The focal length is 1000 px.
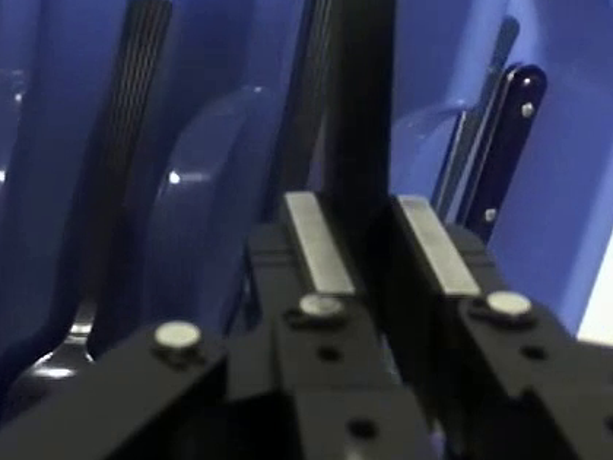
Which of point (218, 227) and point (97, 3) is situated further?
point (218, 227)

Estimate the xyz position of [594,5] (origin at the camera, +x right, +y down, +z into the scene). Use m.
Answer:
(0.087, -0.069, 0.316)

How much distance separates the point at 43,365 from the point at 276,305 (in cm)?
20.1

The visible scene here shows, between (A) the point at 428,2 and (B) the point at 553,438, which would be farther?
(A) the point at 428,2

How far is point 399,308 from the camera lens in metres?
0.16

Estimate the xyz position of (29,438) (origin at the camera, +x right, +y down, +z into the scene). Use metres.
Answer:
(-0.029, 0.022, 0.102)

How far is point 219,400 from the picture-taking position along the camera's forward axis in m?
0.12

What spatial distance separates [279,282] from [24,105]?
0.17m

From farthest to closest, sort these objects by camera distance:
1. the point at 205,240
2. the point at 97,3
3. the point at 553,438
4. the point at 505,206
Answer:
the point at 505,206
the point at 205,240
the point at 97,3
the point at 553,438

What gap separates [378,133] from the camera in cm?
16.8

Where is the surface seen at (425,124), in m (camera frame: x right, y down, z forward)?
(0.036, -0.033, 0.316)

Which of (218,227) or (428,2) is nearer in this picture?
(428,2)

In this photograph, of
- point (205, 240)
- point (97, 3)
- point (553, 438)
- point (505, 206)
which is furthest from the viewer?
point (505, 206)

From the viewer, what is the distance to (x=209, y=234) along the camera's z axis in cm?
32.2

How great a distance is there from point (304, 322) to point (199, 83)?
175mm

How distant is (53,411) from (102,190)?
0.20 meters

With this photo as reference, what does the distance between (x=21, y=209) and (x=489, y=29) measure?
0.487 feet

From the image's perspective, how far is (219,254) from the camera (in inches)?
12.97

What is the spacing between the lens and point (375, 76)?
0.541ft

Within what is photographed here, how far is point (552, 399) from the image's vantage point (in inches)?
4.14

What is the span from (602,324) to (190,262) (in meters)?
0.20

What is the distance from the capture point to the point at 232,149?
0.30 metres

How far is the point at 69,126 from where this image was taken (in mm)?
294
